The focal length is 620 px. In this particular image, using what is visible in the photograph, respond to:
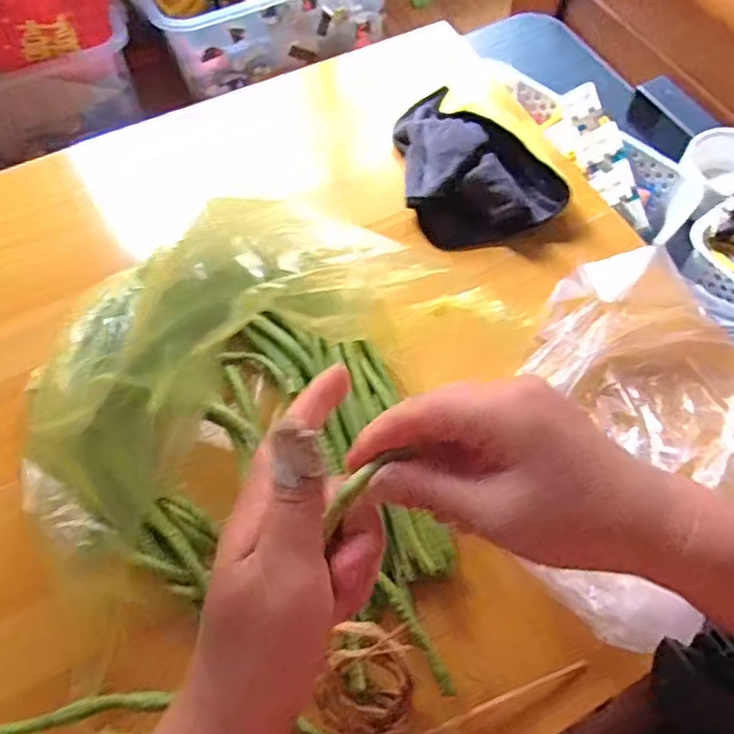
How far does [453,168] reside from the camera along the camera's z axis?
504mm

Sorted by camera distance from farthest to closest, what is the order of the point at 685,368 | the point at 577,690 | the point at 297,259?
the point at 685,368
the point at 577,690
the point at 297,259

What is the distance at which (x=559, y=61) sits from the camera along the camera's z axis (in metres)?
0.942

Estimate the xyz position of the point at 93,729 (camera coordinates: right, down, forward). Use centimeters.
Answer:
(-15.2, 20.2, 36.2)

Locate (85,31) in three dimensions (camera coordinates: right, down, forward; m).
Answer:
(-0.484, -0.577, 1.058)

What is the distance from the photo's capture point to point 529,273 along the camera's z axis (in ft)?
1.671

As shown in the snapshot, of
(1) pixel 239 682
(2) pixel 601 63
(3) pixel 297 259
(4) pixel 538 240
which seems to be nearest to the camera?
(1) pixel 239 682

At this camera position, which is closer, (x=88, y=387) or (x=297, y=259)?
(x=297, y=259)

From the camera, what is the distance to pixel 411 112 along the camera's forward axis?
1.929ft

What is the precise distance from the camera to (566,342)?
42.9 centimetres

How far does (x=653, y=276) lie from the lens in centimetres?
46.3

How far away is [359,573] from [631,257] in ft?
1.077

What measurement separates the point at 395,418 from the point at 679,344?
0.302 meters

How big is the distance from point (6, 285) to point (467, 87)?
459 millimetres

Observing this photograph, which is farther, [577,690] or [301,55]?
[301,55]

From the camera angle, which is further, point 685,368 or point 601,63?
point 601,63

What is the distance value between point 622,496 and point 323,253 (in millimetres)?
187

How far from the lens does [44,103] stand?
111.0cm

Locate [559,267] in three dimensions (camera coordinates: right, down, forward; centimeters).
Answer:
(16.0, -8.3, 50.4)

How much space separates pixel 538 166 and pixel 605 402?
0.215 meters

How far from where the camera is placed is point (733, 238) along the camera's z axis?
0.607 m

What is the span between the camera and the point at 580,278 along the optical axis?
462 mm

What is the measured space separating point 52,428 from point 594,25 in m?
0.929
